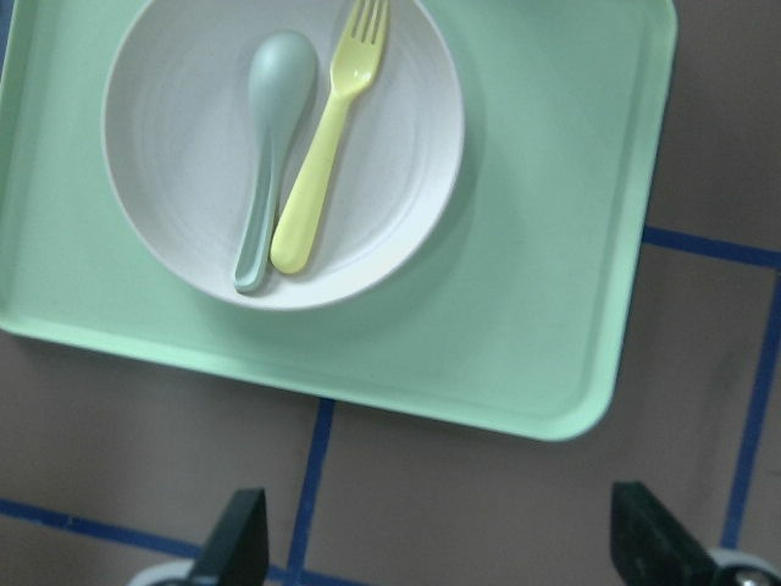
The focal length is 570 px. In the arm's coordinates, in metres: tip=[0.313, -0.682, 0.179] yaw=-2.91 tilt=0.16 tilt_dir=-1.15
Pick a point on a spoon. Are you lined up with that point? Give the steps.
Spoon: pixel (283, 70)
Where the gripper would land: (426, 412)
Offset right in the image ~ -0.075 m
Offset up in the image ~ 0.195 m
Image right, in the arm's axes = (cos(yaw), sin(yaw)) = (cos(-2.91), sin(-2.91)) = (-0.973, -0.230)
Image up, in the arm's axes = (-sin(yaw), cos(yaw)) = (0.230, -0.973)
Move = offset right * image right + offset up * image up = -0.075 * (-0.973, -0.230) + 0.195 * (0.230, -0.973) = (0.118, -0.172) m
Goal = tip + move = (0.313, -0.682) + (0.118, -0.172) = (0.431, -0.854) m
Distance to move = sqrt(0.118**2 + (-0.172)**2) = 0.209 m
Lined up (within 0.02 m)? 0.209 >= 0.02, so no
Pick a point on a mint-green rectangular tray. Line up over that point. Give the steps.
Mint-green rectangular tray: pixel (494, 332)
Where the gripper would land: (426, 412)
Offset right in the image ~ 0.040 m
Offset up in the image ~ 0.045 m
Image right, in the arm's axes = (cos(yaw), sin(yaw)) = (cos(-2.91), sin(-2.91)) = (-0.973, -0.230)
Image up, in the arm's axes = (-sin(yaw), cos(yaw)) = (0.230, -0.973)
Move = offset right * image right + offset up * image up = 0.040 * (-0.973, -0.230) + 0.045 * (0.230, -0.973) = (-0.029, -0.053) m
Goal = tip + move = (0.313, -0.682) + (-0.029, -0.053) = (0.284, -0.735) m
Distance to move = sqrt((-0.029)**2 + (-0.053)**2) = 0.060 m
Lined up already (within 0.02 m)? 0.060 >= 0.02, so no
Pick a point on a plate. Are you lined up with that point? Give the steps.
Plate: pixel (179, 149)
Where the gripper would land: (426, 412)
Offset right in the image ~ -0.141 m
Offset up in the image ~ 0.157 m
Image right, in the arm's axes = (cos(yaw), sin(yaw)) = (cos(-2.91), sin(-2.91)) = (-0.973, -0.230)
Image up, in the arm's axes = (-sin(yaw), cos(yaw)) = (0.230, -0.973)
Move = offset right * image right + offset up * image up = -0.141 * (-0.973, -0.230) + 0.157 * (0.230, -0.973) = (0.173, -0.120) m
Goal = tip + move = (0.313, -0.682) + (0.173, -0.120) = (0.486, -0.802) m
Distance to move = sqrt(0.173**2 + (-0.120)**2) = 0.211 m
Lined up (within 0.02 m)? 0.211 >= 0.02, so no
